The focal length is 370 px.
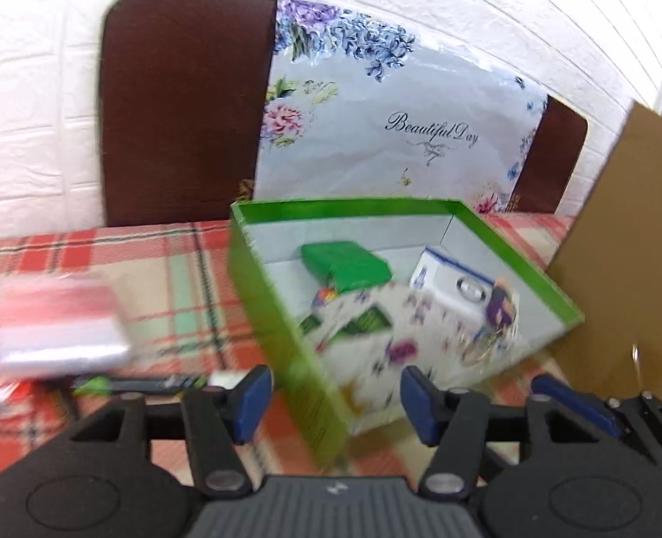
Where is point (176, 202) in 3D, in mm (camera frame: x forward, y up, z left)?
(374, 72, 166)

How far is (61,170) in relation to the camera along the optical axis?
0.999 ft

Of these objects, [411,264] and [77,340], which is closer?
[77,340]

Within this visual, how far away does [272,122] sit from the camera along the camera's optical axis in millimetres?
362

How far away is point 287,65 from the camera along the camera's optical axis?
1.076ft

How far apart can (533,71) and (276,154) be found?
452 mm

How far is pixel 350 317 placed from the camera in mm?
239

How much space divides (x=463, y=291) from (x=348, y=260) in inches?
4.39

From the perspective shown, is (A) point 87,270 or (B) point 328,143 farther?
(B) point 328,143

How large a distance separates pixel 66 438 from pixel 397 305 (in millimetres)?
206

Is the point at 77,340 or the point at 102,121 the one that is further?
the point at 102,121

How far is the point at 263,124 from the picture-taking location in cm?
35.9

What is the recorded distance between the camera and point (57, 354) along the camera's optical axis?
18.1 cm

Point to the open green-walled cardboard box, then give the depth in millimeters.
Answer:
(264, 305), 245 millimeters

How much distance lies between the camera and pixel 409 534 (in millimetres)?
46

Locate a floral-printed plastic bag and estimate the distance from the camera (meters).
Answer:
(384, 343), 0.226 meters

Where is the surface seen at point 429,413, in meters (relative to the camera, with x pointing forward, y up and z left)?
(0.101, -0.042, -0.029)

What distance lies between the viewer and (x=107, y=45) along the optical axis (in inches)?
9.78

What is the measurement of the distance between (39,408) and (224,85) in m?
0.317

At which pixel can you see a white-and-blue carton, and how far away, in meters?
(449,276), 0.345 meters

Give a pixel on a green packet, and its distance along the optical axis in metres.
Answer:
(346,264), 0.321 metres
